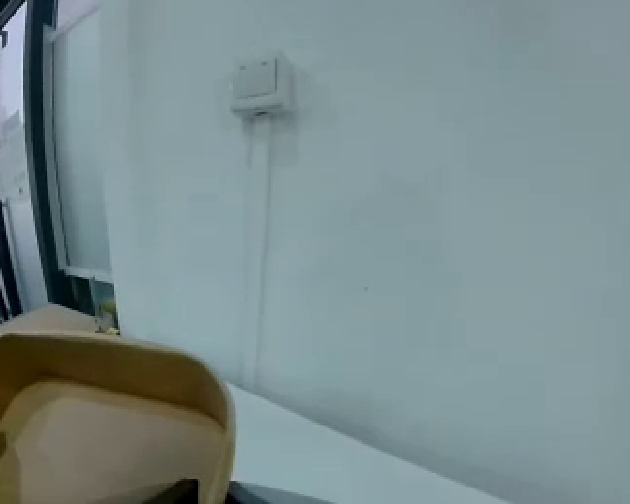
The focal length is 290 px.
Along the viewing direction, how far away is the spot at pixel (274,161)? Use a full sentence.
From the lens, the spot at pixel (274,161) is about 46.2 cm away.

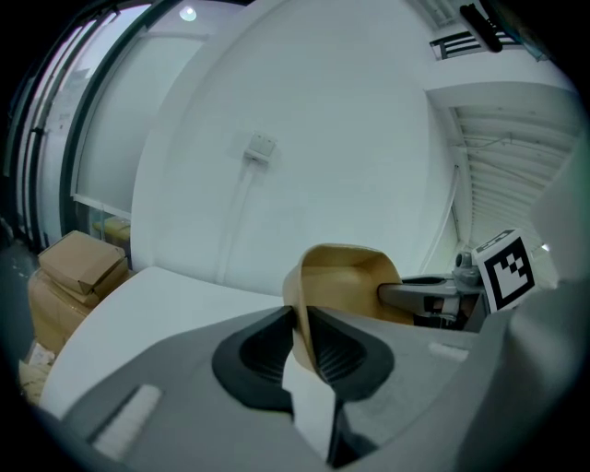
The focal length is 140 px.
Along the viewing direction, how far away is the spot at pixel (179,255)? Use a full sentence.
From the lens, the spot at pixel (179,255) is about 40.7 cm away.

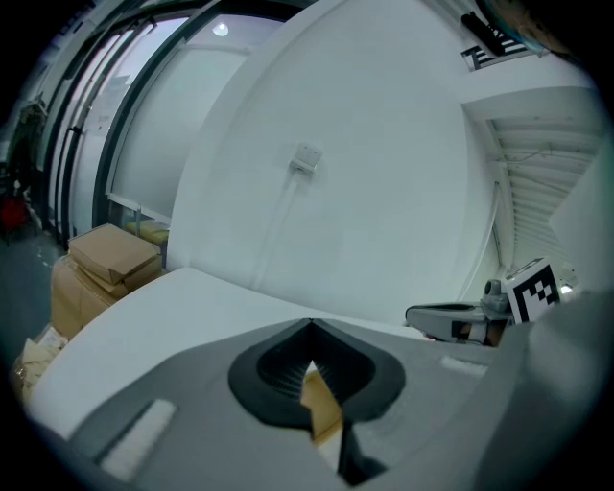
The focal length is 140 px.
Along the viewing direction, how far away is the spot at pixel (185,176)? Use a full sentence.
From the lens, the spot at pixel (185,176) is about 34.7 cm away.

